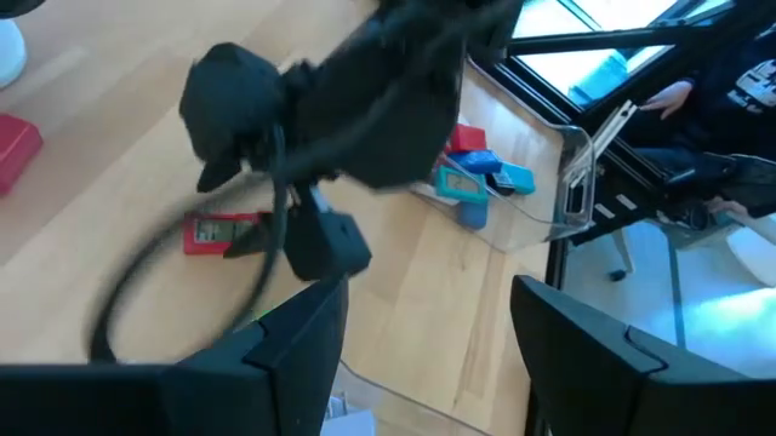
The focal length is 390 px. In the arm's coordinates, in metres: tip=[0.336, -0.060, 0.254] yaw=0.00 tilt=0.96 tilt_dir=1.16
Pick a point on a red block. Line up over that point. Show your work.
Red block: at (20, 135)
Spot straight below the gripper: (245, 383)
Gap right in the image: about -0.190 m
Gap up in the image: about 0.154 m
Image right, in the arm's axes = (cos(yaw), sin(yaw)) = (cos(0.00), sin(0.00)) = (1.000, 0.000)
Image up, in the arm's axes = (-sin(yaw), cos(yaw)) = (0.000, 1.000)
Move = gap right * image right + gap up * image up = -0.190 * (1.000, 0.000) + 0.154 * (0.000, 1.000) = (-0.190, 0.154) m
Target = tip + move = (0.336, -0.060) + (-0.190, 0.154) = (0.146, 0.094) m
Distance to move = sqrt((-0.190)^2 + 0.154^2) = 0.245 m
Lined up before moving (within 0.02 m)? 0.245 >= 0.02, so no
